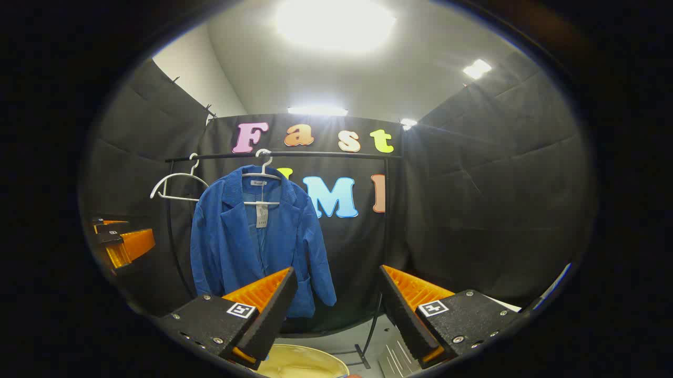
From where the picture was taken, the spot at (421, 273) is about 0.922 m away.
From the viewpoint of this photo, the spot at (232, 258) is 0.367 m away.
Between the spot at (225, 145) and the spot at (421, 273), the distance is 1.771 m.
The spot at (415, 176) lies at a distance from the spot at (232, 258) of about 1.219 m.
